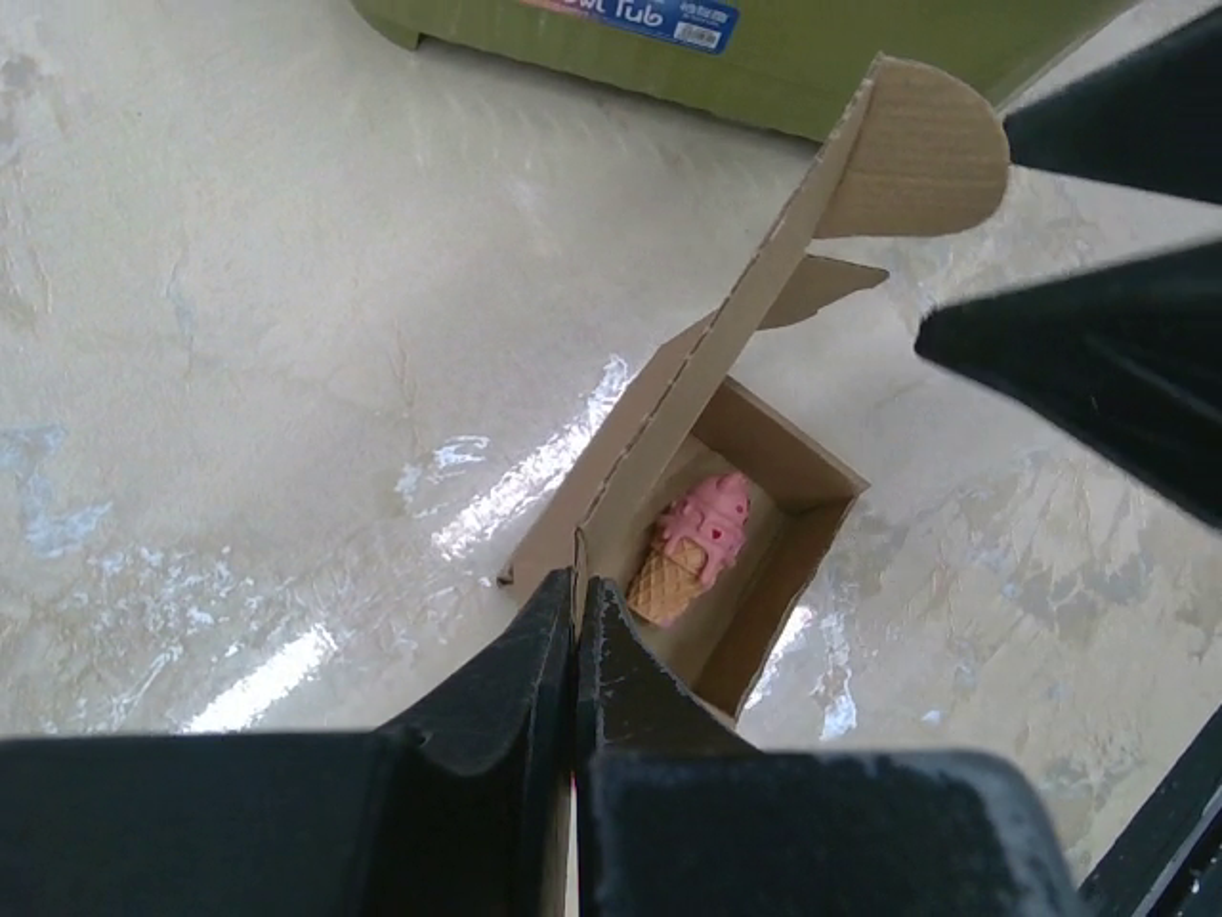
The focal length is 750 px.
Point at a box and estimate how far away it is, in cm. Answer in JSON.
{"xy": [913, 163], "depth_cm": 15.4}
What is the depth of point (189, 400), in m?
0.31
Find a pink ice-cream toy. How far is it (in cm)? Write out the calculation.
Position in the image: (701, 526)
Opposite edges: (662, 516), (719, 573)
Apparent size = √((719 - 662)² + (573 - 516)²) = 81 px
Real size ≈ 3.3 cm
Distance = focal length × real size / apparent size = 750 × 3.3 / 81 = 30.6 cm
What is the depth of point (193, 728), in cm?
29.1
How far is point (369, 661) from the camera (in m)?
0.31
